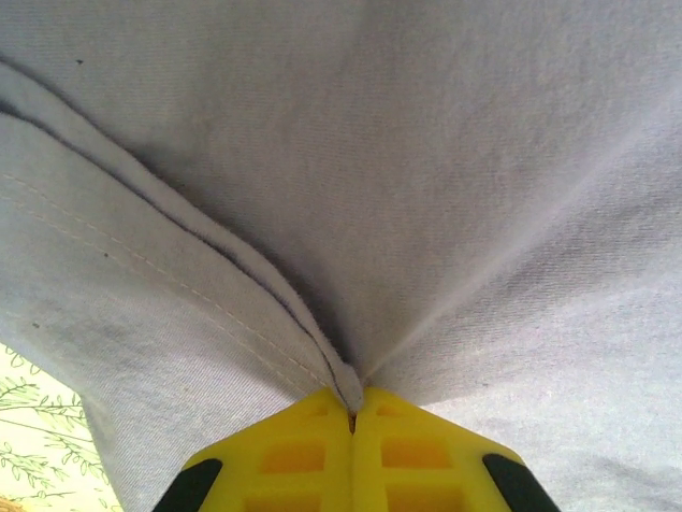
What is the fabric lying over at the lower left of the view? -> A pale surface with a leafy pattern
Please tell me the depth of pixel (394, 440) as seen from the camera. In mm, please. -> 70 mm
farther from camera: the purple cloth located at (351, 374) than pixel (95, 349)? -> no
How far from pixel (614, 468) is pixel (459, 306)? In mm, please. -> 85 mm
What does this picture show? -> A yellow gripper is pinching the hemmed edge of a greyish piece of fabric.
Report the point-to-point distance between pixel (567, 296) and the purple cloth located at (351, 374). In mm, please. -> 52 mm
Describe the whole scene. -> A plain grey fabric with a slight purple tint fills most of the view, with a stitched hem running down from the left and creases spreading from where it is pinched. Yellow gripper fingers with dark parts at their sides hold it at the bottom. A pale yellow-green surface with a leafy pattern shows at the lower left.
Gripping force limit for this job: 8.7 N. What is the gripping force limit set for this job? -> 8.7 N
